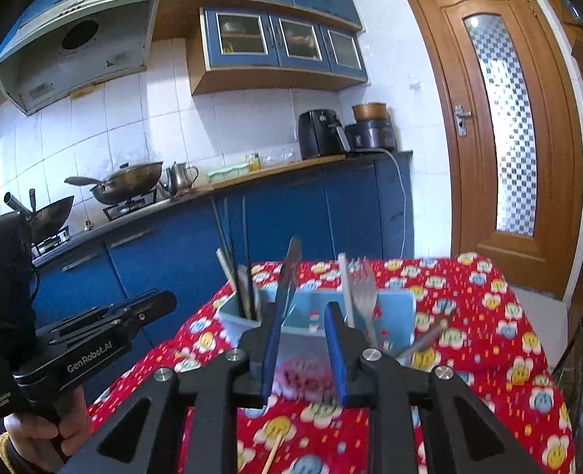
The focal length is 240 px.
Operator: Which of these two is further from the camera: pixel column 371, row 98, pixel column 217, row 350?
Robot: pixel column 371, row 98
Operator: Which of these two is further from the camera: pixel column 315, row 176, pixel column 190, row 295?
Robot: pixel column 315, row 176
Operator: Which of these two is further from the camera: pixel column 170, row 179, pixel column 337, row 79?
Robot: pixel column 337, row 79
Operator: Distance of pixel column 239, row 352 from the lens in metres? No need to be exact.
Robot: 0.08 meters from the camera.
